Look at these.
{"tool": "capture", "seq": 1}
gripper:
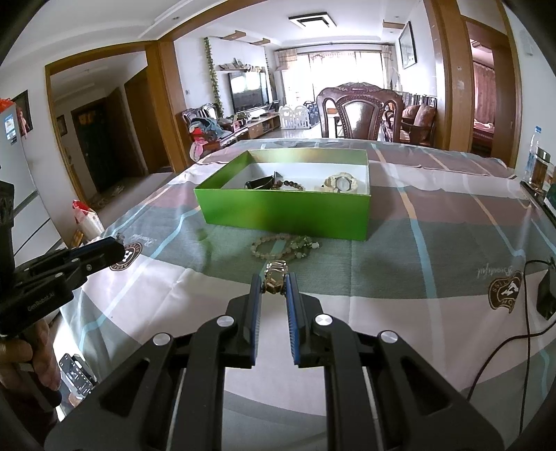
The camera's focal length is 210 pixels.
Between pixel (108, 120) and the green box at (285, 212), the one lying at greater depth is pixel (108, 120).
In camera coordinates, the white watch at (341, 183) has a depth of 388 mm.
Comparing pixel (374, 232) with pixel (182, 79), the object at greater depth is pixel (182, 79).
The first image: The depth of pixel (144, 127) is 3131 mm.
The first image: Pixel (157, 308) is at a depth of 237 mm.
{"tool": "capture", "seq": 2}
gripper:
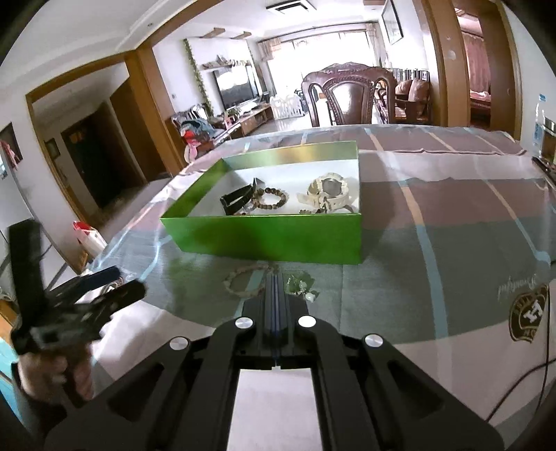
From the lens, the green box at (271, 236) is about 236 mm away.
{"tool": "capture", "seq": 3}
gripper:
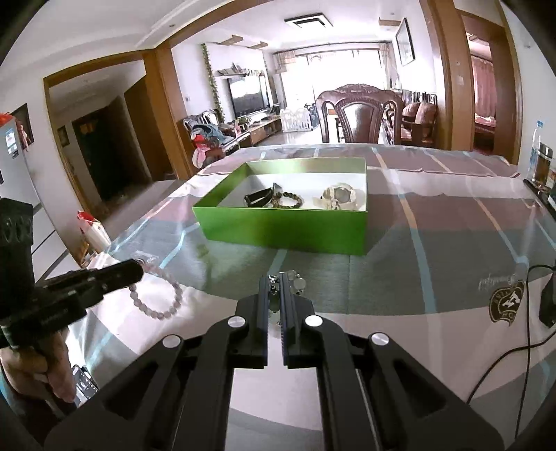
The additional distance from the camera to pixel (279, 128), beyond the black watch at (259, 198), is 4451 mm.
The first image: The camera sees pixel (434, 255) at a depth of 236 mm.
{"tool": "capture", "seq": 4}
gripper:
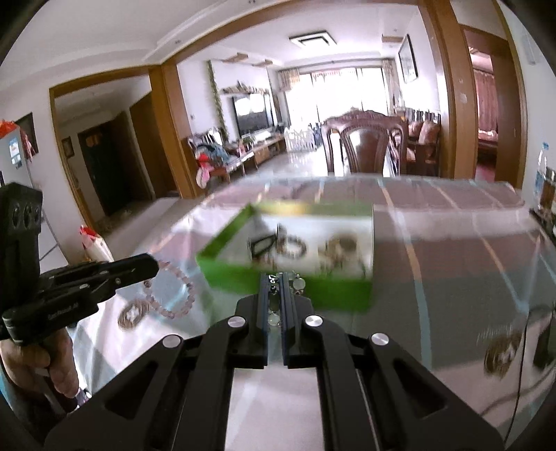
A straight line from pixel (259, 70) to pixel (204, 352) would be 6069 mm long.
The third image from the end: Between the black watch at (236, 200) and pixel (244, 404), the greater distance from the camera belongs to the black watch at (236, 200).
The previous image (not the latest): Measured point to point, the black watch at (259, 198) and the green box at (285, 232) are 176 mm apart.
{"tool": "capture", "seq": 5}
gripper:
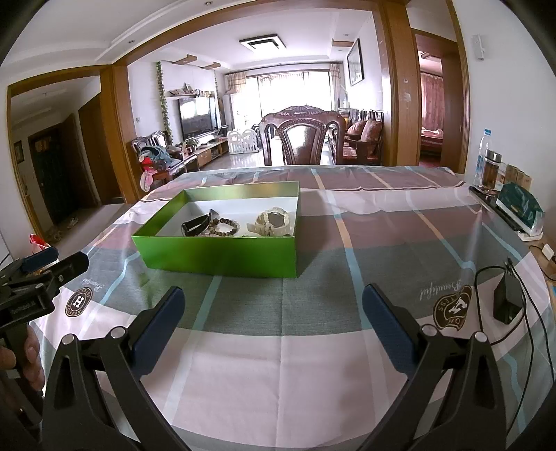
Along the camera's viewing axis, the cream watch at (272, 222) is 410 mm out.
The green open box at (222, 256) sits 297 mm from the camera.
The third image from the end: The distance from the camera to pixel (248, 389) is 164 mm.
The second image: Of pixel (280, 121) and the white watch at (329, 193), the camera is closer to the white watch at (329, 193).
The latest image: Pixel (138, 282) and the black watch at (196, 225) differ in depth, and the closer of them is pixel (138, 282).
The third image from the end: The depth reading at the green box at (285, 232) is 304 mm.
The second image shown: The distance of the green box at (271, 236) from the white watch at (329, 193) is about 136 mm.
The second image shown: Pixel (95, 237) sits 1734 mm from the camera.
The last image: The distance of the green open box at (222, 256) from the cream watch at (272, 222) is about 142 mm.
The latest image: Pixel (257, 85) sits 5069 mm from the camera.
